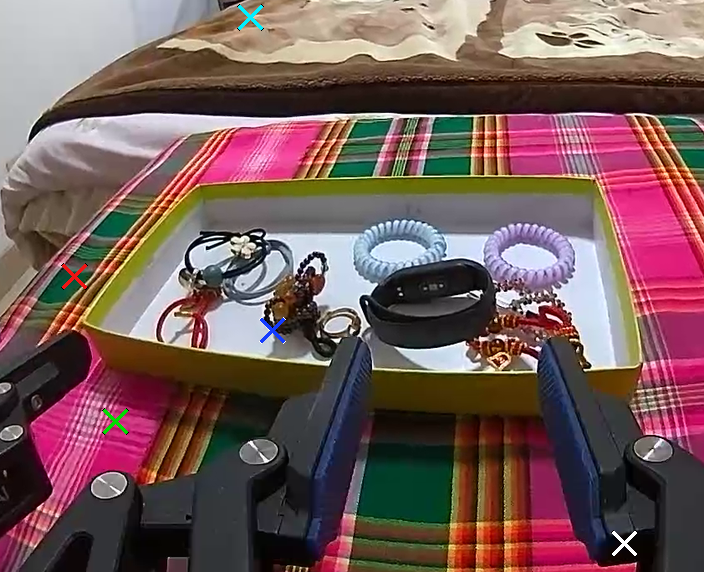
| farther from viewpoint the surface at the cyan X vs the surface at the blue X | surface at the cyan X |
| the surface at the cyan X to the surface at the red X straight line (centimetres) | 99.8 |
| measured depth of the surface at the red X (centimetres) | 35.9 |
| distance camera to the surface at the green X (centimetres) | 24.9 |
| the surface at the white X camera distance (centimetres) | 6.3 |
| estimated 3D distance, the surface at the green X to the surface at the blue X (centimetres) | 10.2 |
